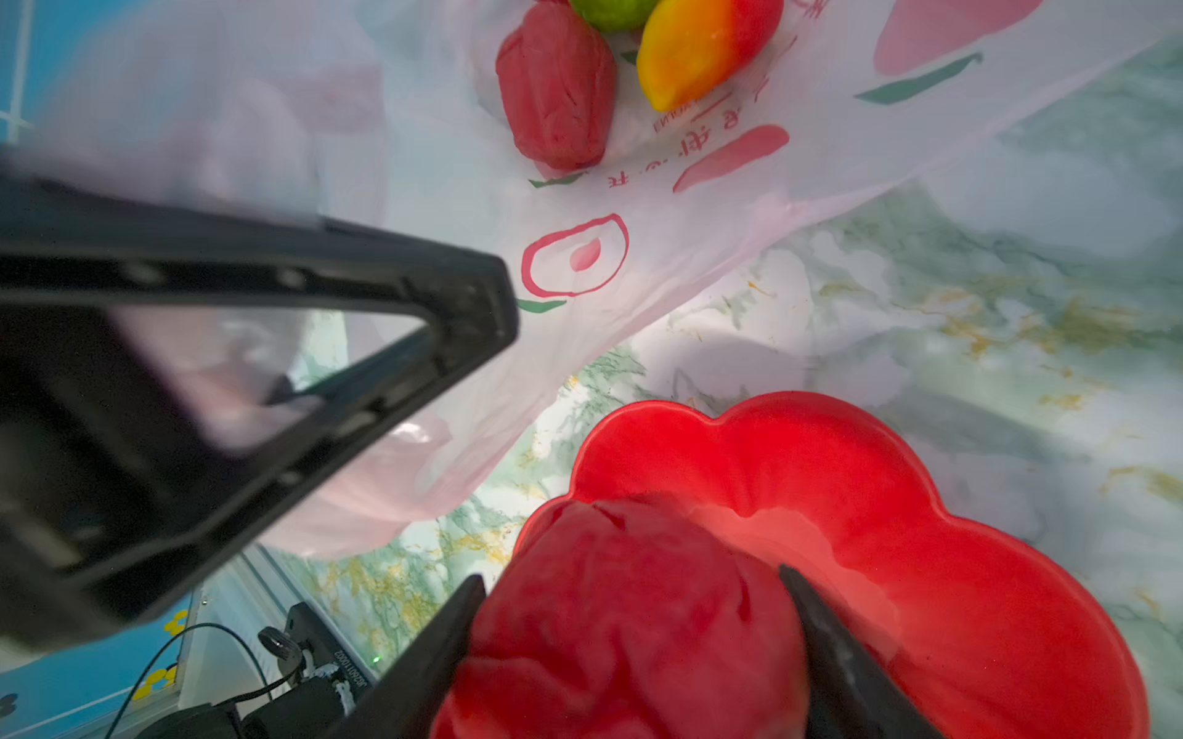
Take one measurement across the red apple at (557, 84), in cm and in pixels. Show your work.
Actual size ≈ 7.3 cm
Opposite edges: (502, 96), (617, 72)
Size in pixels = sqrt((617 - 502)^2 + (96 - 72)^2) = 117 px
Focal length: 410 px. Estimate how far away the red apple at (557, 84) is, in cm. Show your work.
Distance = focal length * actual size / size in pixels = 410 * 7.3 / 117 = 25.6 cm
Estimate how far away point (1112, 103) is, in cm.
16.5
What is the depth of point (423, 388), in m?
0.078
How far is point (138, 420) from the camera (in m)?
0.063
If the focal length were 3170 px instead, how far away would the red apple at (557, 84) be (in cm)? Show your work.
Distance = focal length * actual size / size in pixels = 3170 * 7.3 / 117 = 197.8 cm
